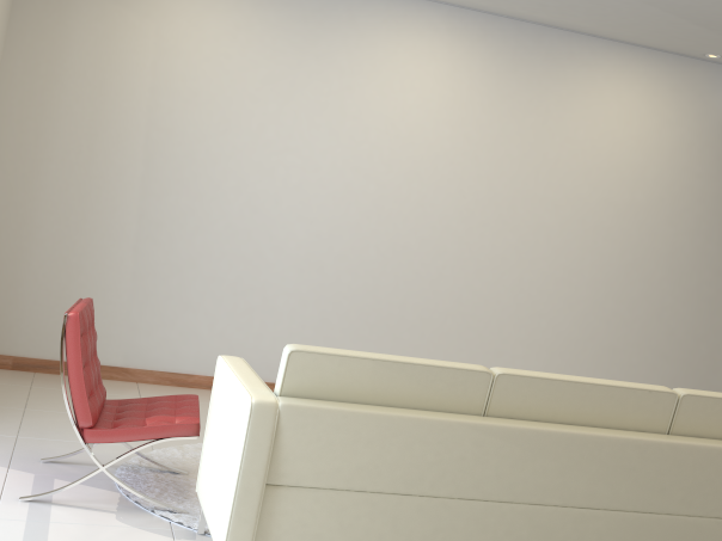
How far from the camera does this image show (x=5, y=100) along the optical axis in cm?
746

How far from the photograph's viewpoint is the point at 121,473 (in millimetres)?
5366

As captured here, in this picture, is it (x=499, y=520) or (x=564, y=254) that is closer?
(x=499, y=520)

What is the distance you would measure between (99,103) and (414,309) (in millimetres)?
2833

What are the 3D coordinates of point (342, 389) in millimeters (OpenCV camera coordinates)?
(-63, 420, 3858)

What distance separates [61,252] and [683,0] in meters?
4.68

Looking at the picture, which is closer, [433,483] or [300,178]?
[433,483]

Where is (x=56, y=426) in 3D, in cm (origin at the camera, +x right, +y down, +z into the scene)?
(-169, 86, 616)

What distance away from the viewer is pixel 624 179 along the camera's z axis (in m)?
8.70

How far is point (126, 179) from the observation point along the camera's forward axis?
772cm

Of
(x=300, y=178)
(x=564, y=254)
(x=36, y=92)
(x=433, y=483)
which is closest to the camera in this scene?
(x=433, y=483)

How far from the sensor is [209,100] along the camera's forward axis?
7.81m

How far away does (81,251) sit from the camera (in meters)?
7.69

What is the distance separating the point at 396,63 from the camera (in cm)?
813

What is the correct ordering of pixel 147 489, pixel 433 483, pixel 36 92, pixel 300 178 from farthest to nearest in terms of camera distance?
pixel 300 178
pixel 36 92
pixel 147 489
pixel 433 483

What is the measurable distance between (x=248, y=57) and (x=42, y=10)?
1.49 meters

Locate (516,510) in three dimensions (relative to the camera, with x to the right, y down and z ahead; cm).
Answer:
(58, 88, 404)

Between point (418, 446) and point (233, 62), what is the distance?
15.3ft

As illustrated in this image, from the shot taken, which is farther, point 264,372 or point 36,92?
point 264,372

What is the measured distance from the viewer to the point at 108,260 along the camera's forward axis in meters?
7.74

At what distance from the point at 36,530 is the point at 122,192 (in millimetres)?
3710

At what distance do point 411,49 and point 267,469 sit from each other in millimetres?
5062

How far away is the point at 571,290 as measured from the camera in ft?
28.4
